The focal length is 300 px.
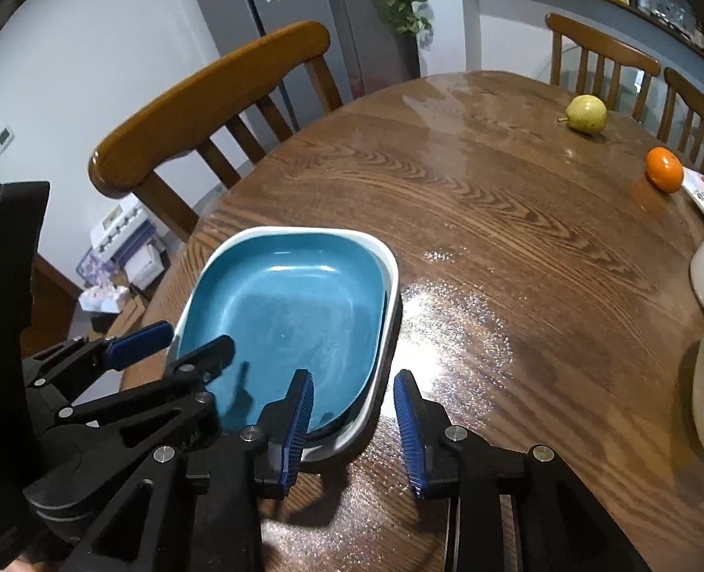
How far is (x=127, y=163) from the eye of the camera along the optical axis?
24.3cm

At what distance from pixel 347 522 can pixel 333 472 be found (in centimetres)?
3.2

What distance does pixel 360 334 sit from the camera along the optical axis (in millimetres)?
172

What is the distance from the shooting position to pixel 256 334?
18.9 centimetres

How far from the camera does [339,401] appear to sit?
14.9 cm

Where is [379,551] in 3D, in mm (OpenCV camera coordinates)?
(15, 146, 115)

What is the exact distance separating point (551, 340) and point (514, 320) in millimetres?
30

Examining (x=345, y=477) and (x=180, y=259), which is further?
(x=180, y=259)

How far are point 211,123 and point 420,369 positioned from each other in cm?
40.9

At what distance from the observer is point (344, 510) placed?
5.22 inches

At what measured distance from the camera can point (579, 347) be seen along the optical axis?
153 millimetres

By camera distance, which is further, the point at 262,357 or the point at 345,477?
the point at 262,357

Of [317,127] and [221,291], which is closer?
[221,291]

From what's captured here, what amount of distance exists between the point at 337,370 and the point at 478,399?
8.5cm

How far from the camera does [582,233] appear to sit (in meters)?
0.197

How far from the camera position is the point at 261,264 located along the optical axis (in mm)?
209

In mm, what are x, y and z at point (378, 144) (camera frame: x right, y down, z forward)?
(29, -158, 305)
